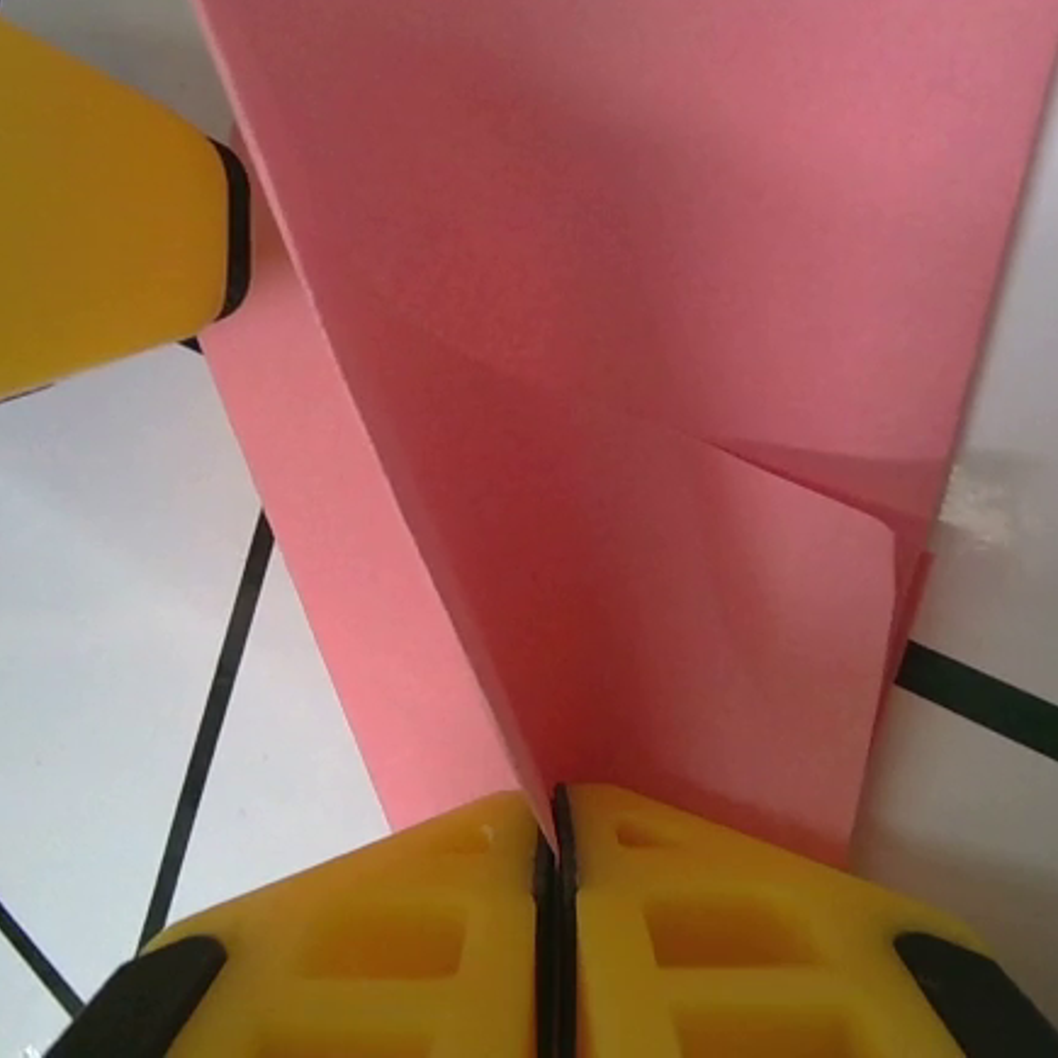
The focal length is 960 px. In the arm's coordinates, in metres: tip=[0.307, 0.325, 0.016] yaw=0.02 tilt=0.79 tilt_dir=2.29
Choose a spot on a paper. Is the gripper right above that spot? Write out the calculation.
Paper: at (643, 171)
Where the gripper would land: (578, 830)
Gap right in the image ≈ 0.012 m
Gap up in the image ≈ 0.064 m
Image right, in the arm's axes = (cos(yaw), sin(yaw)) = (cos(0.02), sin(0.02)) = (1.000, 0.020)
Image up, in the arm's axes = (-sin(yaw), cos(yaw)) = (-0.020, 1.000)
Move = gap right * image right + gap up * image up = 0.012 * (1.000, 0.020) + 0.064 * (-0.020, 1.000) = (0.011, 0.064) m
Goal = tip + move = (0.307, 0.325) + (0.011, 0.064) = (0.318, 0.389) m
Length of the move = sqrt(0.011^2 + 0.064^2) = 0.065 m
Lined up (within 0.02 m)? 0.065 >= 0.02, so no
